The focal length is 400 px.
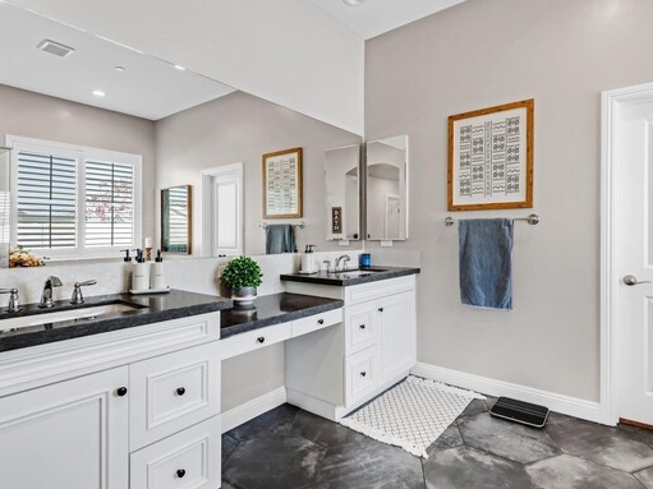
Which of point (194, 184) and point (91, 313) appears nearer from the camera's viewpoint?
point (91, 313)

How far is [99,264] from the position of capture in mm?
1853

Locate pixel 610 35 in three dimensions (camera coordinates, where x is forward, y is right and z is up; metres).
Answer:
(2.36, 1.72, 1.27)

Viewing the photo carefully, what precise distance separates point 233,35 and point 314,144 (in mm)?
953

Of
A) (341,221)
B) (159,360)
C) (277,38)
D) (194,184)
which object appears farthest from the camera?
(341,221)

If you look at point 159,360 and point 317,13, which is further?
point 317,13

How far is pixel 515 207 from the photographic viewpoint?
2.72 metres

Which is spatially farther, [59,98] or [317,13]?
[317,13]

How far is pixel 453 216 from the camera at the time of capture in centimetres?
302

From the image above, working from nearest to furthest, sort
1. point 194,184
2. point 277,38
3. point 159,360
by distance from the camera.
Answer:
point 159,360 < point 194,184 < point 277,38

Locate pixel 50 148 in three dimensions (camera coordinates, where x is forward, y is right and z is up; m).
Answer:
(1.69, -1.16, 0.40)

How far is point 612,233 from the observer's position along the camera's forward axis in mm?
2389

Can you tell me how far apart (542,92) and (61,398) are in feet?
9.97

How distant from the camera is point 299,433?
2.37 m

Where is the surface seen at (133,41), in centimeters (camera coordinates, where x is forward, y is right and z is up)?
(192, -93, 98)

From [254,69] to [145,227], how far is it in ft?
4.04

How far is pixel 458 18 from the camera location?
296 centimetres

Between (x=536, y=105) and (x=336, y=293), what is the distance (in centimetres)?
184

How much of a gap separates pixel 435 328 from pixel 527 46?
7.01 ft

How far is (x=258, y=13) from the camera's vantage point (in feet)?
8.30

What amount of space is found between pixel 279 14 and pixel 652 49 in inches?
89.9

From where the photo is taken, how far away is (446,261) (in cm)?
306

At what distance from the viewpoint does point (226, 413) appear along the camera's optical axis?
239 centimetres
